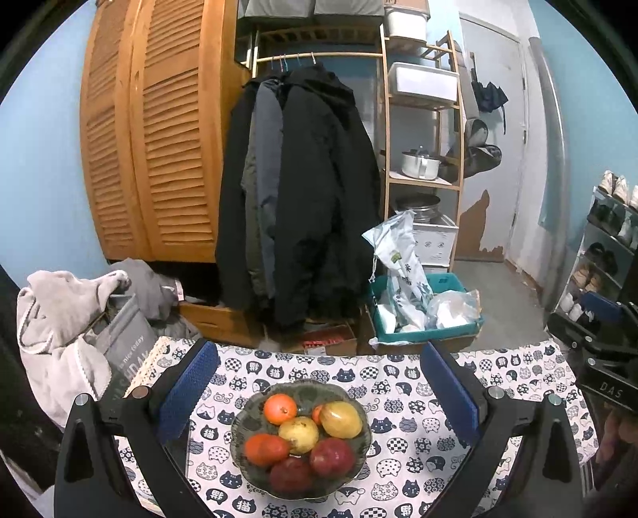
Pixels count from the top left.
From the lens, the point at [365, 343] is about 79 cm away.
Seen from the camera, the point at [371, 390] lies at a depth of 44 cm.
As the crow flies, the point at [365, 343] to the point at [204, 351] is 75 cm.
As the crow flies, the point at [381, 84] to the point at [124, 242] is 124 cm.
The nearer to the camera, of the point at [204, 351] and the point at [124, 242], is the point at [204, 351].
